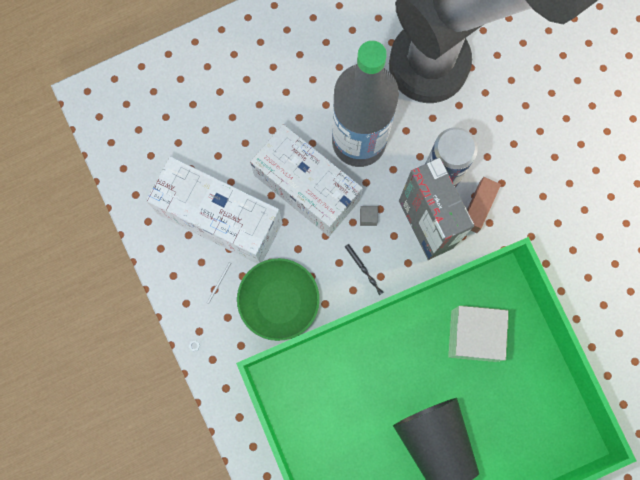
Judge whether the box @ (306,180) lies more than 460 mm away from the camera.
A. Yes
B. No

A

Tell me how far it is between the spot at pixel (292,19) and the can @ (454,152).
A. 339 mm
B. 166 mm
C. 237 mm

A

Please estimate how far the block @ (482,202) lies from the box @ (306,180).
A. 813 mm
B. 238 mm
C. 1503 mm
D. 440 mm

B

